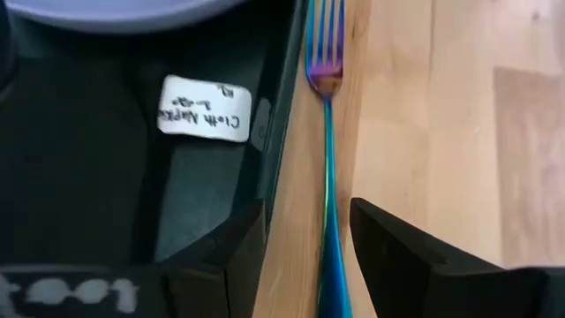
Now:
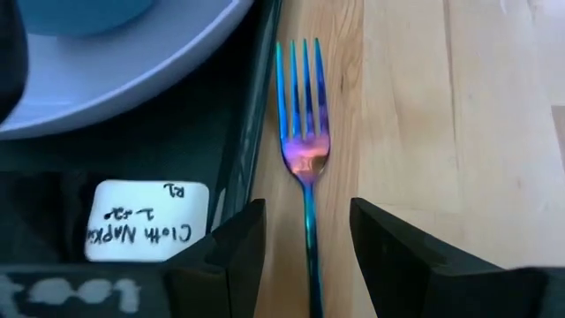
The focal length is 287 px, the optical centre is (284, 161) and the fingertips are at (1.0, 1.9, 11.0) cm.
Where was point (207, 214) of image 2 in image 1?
[251, 112]
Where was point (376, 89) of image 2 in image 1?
[378, 39]
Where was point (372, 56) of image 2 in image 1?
[376, 14]
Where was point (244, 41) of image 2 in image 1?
out of view
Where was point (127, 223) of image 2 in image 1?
[191, 109]
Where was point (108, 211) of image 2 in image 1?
[174, 99]
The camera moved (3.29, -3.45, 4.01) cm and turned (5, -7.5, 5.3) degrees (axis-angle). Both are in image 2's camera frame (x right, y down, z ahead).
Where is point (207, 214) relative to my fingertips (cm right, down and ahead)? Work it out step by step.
In image 1: (251, 112)
Lens distortion: small
Without the rotation = (251, 112) rotated by (-5, 7.5, -5.3) degrees = (286, 139)
Parallax in x = 286 - 207 = 79 px
Pixels from centre = 286 - 284 = 2 px
Depth = (focal length · move right - pixels from centre · move ahead) / parallax = (287 · 3.29 - 2 · 4.01) / 79 = (944.23 - 8.02) / 79 = 936.21 / 79 = 11.9 cm
Right of the camera = (x - centre x) · depth / focal length = (207 - 284) · 11.9 / 287 = -3.2 cm
Down from the camera = (y - centre y) · depth / focal length = (214 - 161) · 11.9 / 287 = 2.2 cm
From the fingertips = (right, down, depth) - fingertips = (-3.2, 2.2, 11.9) - (1.0, 1.9, 11.0) = (-4.2, 0.3, 0.9) cm
Between the fingers? maybe
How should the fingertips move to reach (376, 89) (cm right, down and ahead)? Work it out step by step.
In image 1: (378, 39)
Lens distortion: small
Without the rotation = (378, 39) rotated by (-5, 7.5, -5.3) degrees = (407, 52)
Parallax in y = 52 - 89 = -37 px
Pixels from centre = 52 - 161 = -109 px
Depth = (focal length · move down - pixels from centre · move ahead) / parallax = (287 · (-3.45) - (-109) · 4.01) / (-37) = (-990.15 - (-437.09)) / (-37) = -553.06 / (-37) = 14.9 cm
Right of the camera = (x - centre x) · depth / focal length = (376 - 284) · 14.9 / 287 = 4.8 cm
Down from the camera = (y - centre y) · depth / focal length = (89 - 161) · 14.9 / 287 = -3.7 cm
From the fingertips = (right, down, depth) - fingertips = (4.8, -3.7, 14.9) - (1.0, 1.9, 11.0) = (3.8, -5.6, 3.9) cm
Between the fingers? no
